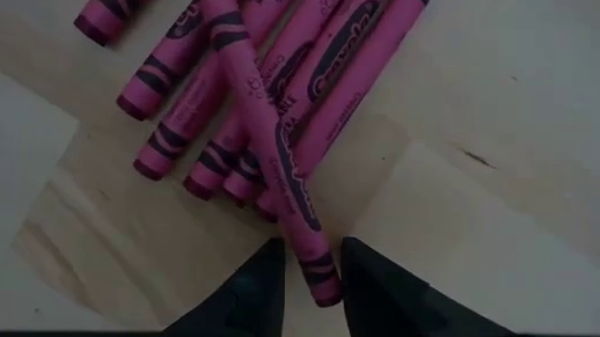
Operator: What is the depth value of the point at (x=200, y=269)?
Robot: 10.3 cm
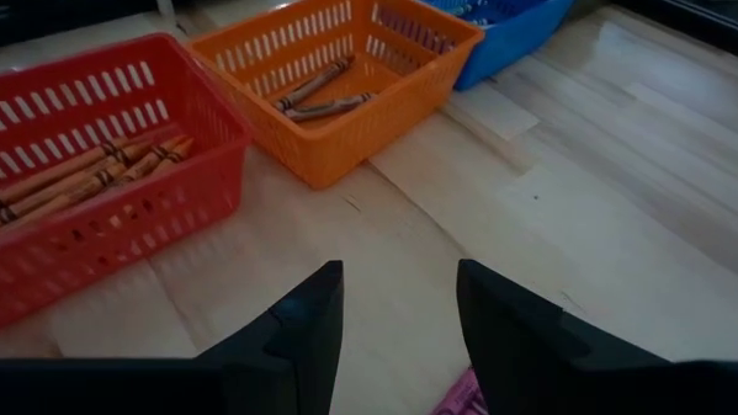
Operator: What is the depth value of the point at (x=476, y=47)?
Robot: 26.8 cm
